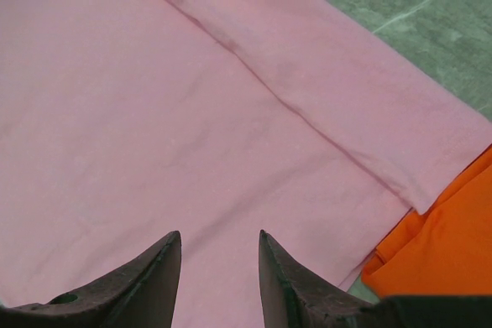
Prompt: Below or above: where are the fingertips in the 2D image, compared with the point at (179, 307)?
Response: Above.

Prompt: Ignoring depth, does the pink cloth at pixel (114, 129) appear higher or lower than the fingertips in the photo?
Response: Higher.

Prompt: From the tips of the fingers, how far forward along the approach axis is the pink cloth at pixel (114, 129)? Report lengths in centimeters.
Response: 15.5 centimeters.

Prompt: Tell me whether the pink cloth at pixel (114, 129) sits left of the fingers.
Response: Yes.

